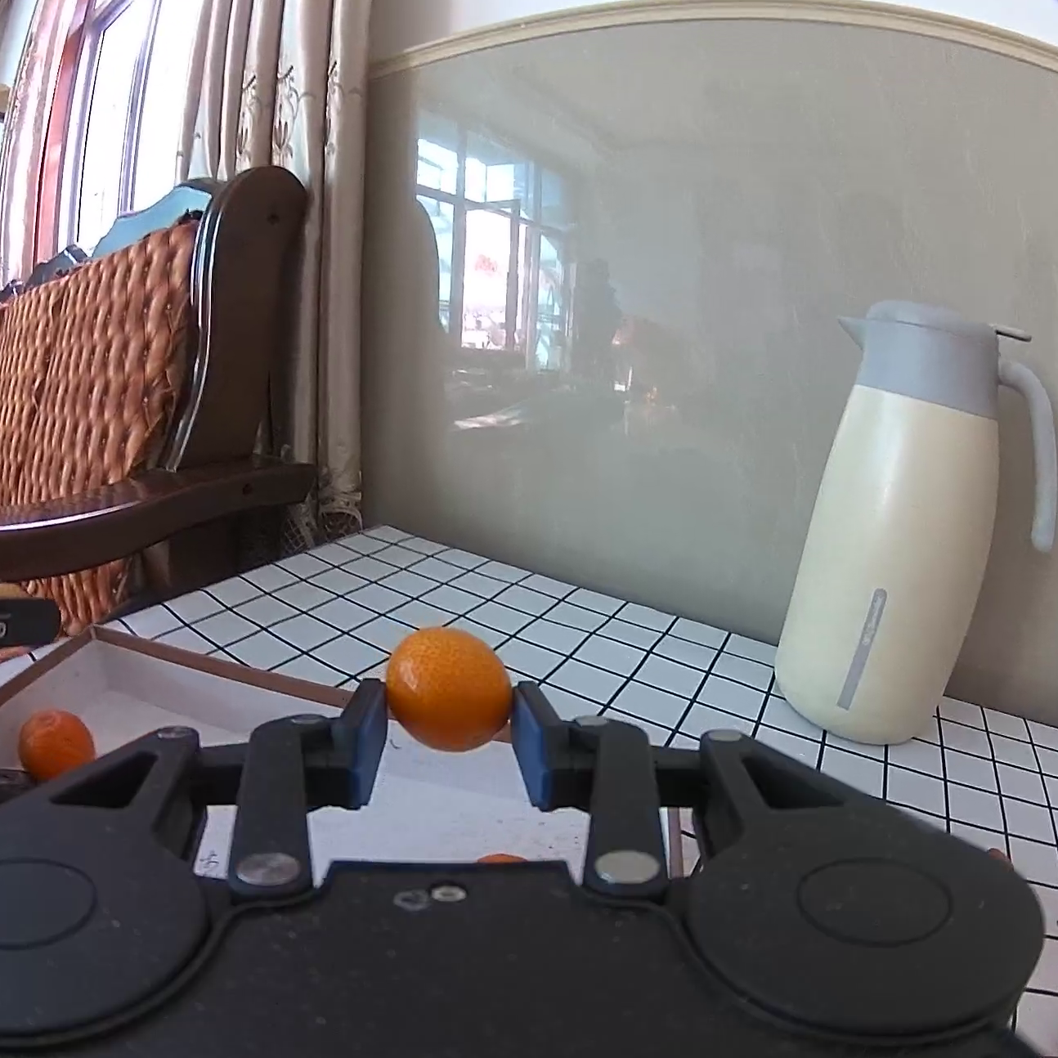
I need to know which is nearer the camera, the yellow-orange citrus fruit @ x=448, y=687 or the tangerine @ x=53, y=742.
the yellow-orange citrus fruit

Does the yellow-orange citrus fruit @ x=448, y=687 measure less than 0.02 m from side to side? Write 1 for yes and 0 for no.
0

